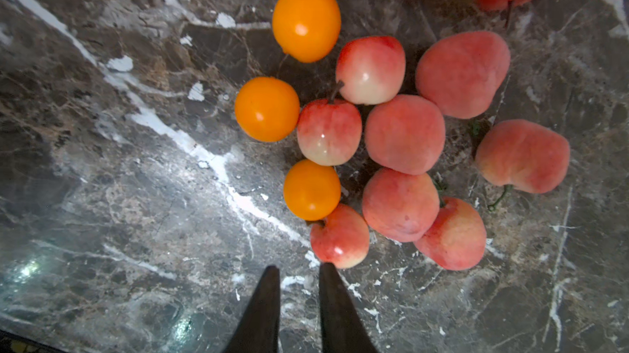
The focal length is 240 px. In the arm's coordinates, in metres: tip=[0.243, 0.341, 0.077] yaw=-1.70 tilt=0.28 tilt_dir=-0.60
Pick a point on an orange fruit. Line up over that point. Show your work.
Orange fruit: at (306, 18)
Where the gripper would land: (287, 201)
Gap right in the image ≈ 0.007 m
Gap up in the image ≈ 0.097 m
Image right, in the arm's axes = (cos(yaw), sin(yaw)) = (cos(-1.70), sin(-1.70)) = (-0.129, -0.992)
Image up, in the arm's axes = (-sin(yaw), cos(yaw)) = (0.992, -0.129)
Move = gap right · image right + gap up · image up = 0.007 · (-0.129, -0.992) + 0.097 · (0.992, -0.129) = (0.095, -0.019) m
Target = tip + move = (0.243, 0.341) + (0.095, -0.019) = (0.338, 0.322) m
Distance to move = √(0.095² + (-0.019)²) = 0.097 m
Already lined up (within 0.02 m)? 0.097 ≥ 0.02, so no
